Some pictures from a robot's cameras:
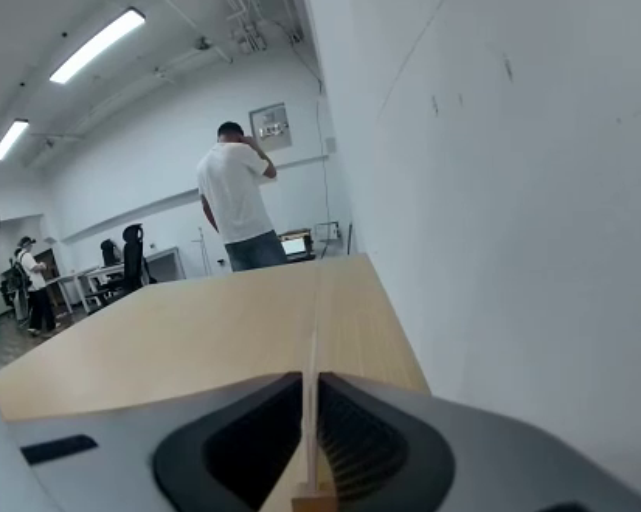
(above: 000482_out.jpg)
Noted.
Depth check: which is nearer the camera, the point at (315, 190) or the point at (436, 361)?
The point at (436, 361)
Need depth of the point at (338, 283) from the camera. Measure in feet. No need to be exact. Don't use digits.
Two feet
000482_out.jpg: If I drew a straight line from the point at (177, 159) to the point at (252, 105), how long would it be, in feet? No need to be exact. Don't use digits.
Four feet
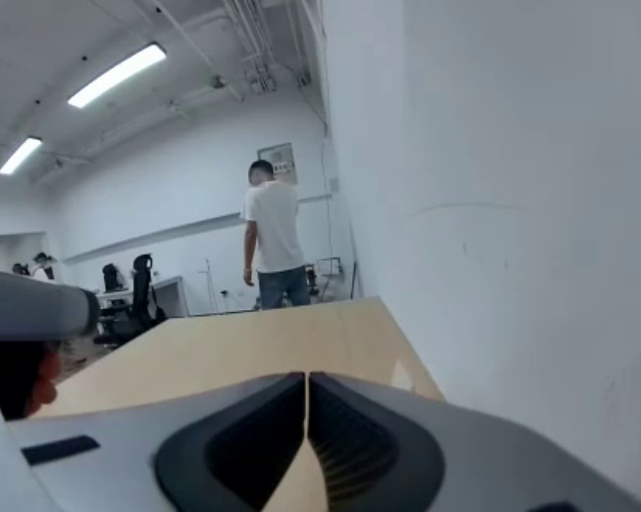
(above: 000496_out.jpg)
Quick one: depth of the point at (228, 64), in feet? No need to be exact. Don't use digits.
Seven feet
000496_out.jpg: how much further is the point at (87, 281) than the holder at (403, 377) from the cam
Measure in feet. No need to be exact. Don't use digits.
Nine feet
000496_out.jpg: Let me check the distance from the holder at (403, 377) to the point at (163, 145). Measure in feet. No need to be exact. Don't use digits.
Thirteen feet
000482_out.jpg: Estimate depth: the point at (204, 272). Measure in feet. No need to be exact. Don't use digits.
Eleven feet
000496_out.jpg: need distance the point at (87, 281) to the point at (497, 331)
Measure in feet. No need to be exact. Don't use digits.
Eighteen feet
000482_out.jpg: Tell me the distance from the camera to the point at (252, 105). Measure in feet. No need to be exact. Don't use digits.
Eight feet
